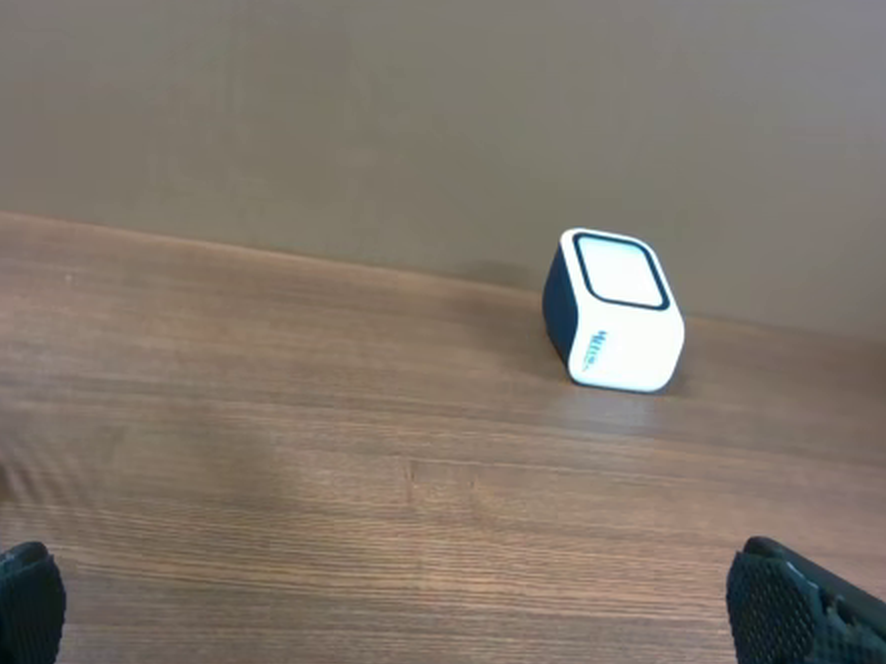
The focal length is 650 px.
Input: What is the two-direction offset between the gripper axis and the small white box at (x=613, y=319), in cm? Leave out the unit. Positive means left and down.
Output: [-15.9, 12.2]
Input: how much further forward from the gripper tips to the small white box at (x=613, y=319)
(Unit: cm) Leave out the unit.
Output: 37.5
